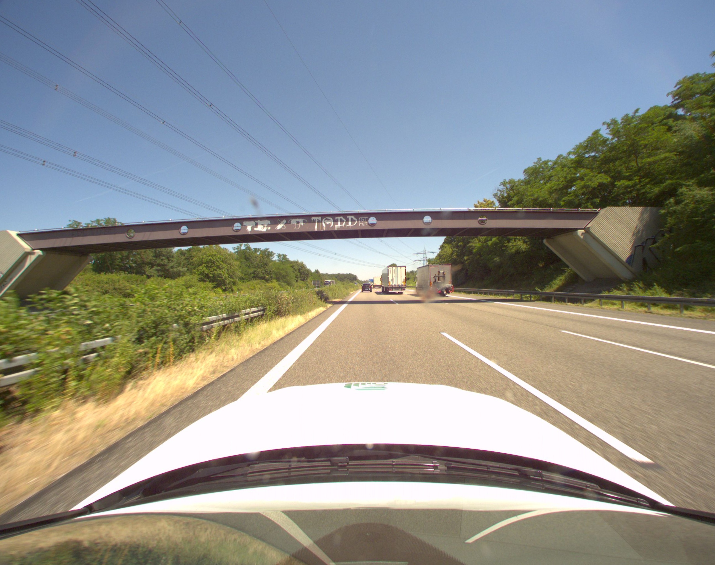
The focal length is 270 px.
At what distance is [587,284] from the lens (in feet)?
73.3

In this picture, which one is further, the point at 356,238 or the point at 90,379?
the point at 356,238

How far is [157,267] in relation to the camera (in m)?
53.7

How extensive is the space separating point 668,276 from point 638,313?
6190 millimetres

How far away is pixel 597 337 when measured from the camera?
7.29 metres

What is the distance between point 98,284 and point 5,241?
14.2 metres

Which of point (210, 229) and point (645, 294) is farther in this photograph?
point (210, 229)

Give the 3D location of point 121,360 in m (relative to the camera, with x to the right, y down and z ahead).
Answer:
(-3.26, 1.07, 3.62)

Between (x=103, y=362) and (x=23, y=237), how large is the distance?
27.4m

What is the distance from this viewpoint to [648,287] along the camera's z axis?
55.0 feet

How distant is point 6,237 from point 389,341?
98.0ft

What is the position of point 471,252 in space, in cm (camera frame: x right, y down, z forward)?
(1940, -503, 4744)

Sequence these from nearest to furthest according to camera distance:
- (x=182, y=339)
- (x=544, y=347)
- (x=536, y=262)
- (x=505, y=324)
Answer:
(x=182, y=339) → (x=544, y=347) → (x=505, y=324) → (x=536, y=262)

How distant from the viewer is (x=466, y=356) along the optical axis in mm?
5597

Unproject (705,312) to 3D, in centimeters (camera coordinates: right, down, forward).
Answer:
(1526, 137, 1192)

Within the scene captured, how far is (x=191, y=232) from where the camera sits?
19721 millimetres

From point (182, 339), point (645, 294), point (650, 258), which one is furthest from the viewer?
point (650, 258)

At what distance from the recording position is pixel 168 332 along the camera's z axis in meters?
5.48

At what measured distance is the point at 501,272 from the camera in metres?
35.1

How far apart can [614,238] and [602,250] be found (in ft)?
3.32

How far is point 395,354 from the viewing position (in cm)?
587

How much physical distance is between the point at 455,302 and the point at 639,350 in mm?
14890

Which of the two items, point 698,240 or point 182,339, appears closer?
point 182,339
